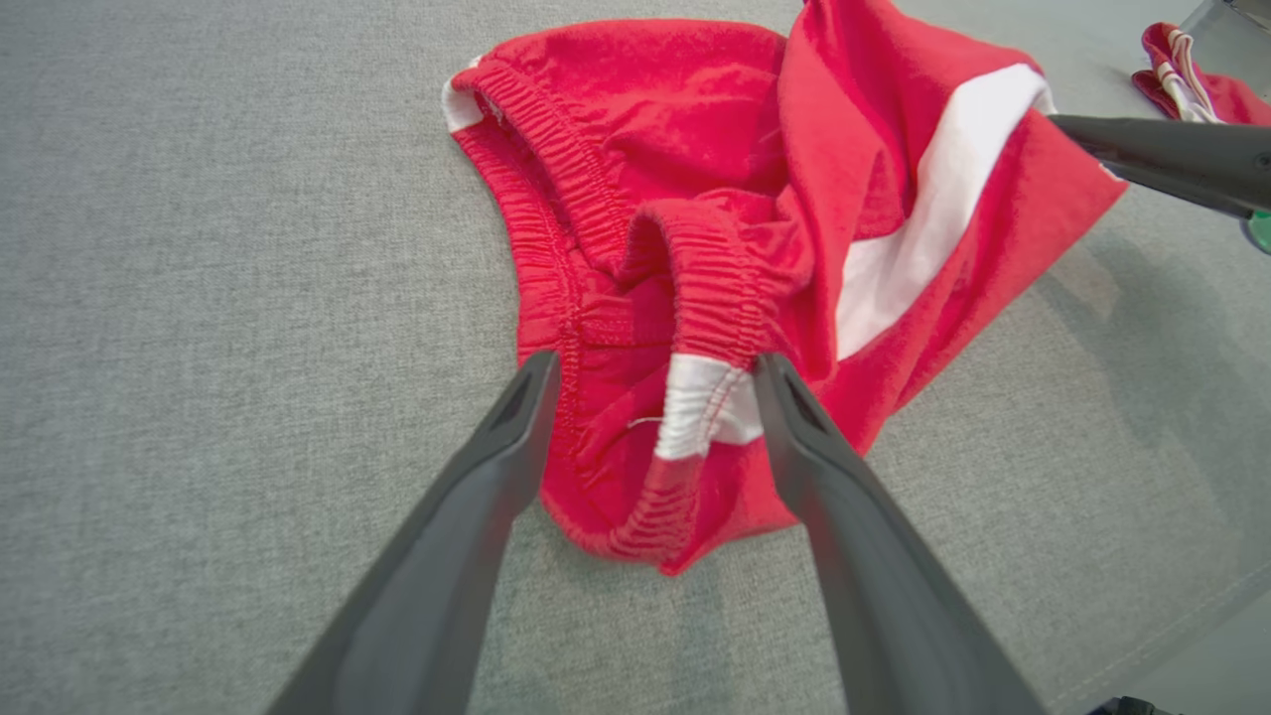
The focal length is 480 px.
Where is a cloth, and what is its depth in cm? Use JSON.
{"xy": [715, 150], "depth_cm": 17.7}
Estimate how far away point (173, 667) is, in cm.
10.0
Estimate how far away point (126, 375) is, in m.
0.123
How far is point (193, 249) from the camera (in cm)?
14.3
